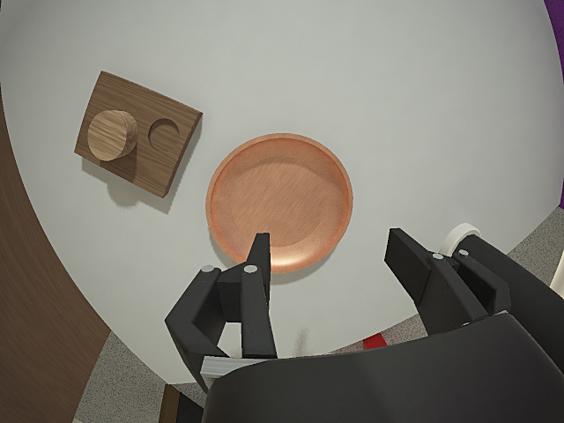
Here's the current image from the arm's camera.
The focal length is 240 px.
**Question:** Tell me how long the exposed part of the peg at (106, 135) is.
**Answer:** 23 millimetres.

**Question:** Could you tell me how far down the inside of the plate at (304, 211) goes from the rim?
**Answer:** 18 millimetres.

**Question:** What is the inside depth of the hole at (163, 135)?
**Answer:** 4 millimetres.

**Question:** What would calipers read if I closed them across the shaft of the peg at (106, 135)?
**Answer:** 44 millimetres.

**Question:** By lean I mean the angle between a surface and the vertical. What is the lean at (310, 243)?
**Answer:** 59 deg.

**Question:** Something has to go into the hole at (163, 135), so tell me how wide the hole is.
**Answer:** 31 millimetres.

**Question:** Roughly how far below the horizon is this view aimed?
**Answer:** 68 deg.

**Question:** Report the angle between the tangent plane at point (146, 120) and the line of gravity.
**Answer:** 90 deg.

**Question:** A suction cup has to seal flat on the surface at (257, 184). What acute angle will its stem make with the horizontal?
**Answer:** 90 deg.

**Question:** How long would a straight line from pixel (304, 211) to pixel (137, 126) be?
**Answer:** 186 millimetres.

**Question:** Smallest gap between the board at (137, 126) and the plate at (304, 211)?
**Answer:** 36 millimetres.

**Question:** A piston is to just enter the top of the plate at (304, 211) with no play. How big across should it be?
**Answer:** 135 millimetres.

